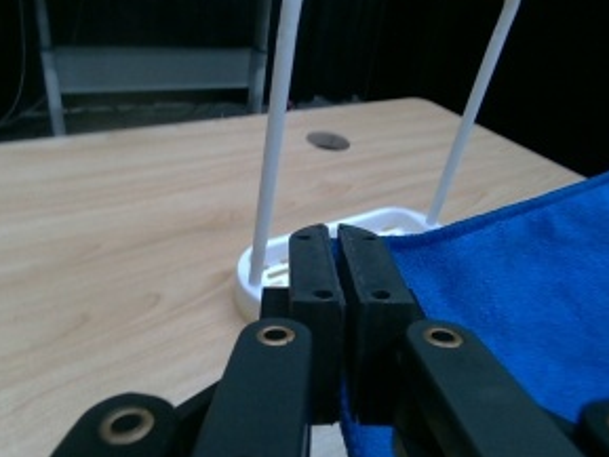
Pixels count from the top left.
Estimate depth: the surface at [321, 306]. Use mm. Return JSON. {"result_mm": 79}
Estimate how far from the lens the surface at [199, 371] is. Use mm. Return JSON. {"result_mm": 241}
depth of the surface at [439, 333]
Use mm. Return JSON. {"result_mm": 73}
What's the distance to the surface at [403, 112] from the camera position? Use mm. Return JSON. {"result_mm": 639}
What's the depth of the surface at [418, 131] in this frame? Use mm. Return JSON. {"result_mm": 588}
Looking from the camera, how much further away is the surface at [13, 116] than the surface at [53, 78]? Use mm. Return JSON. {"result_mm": 311}
